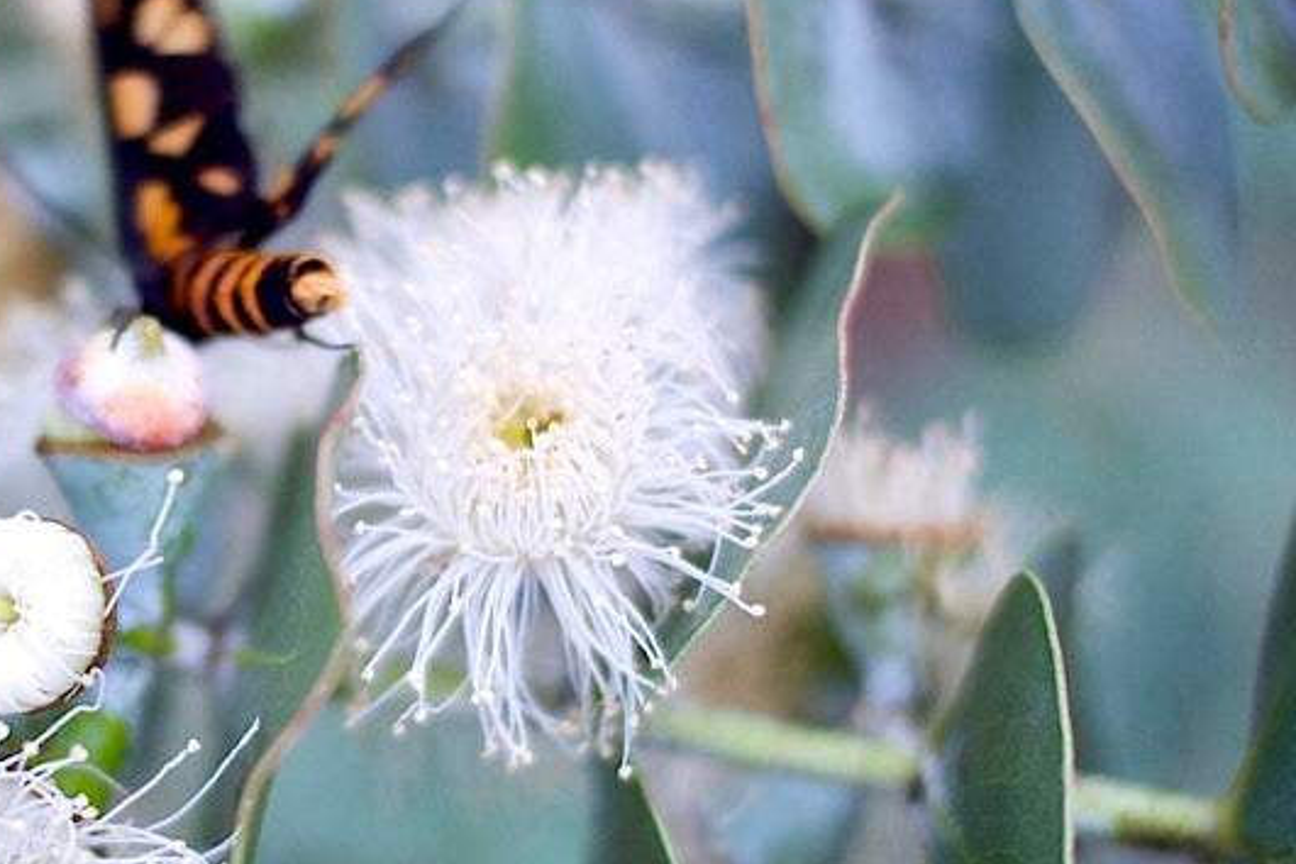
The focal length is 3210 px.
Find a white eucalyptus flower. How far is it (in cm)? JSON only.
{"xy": [545, 442], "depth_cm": 14.2}
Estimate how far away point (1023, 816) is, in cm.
13.3
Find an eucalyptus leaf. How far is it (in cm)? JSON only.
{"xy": [289, 638], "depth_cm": 13.3}
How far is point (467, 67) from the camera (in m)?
0.183
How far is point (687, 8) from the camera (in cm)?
17.6
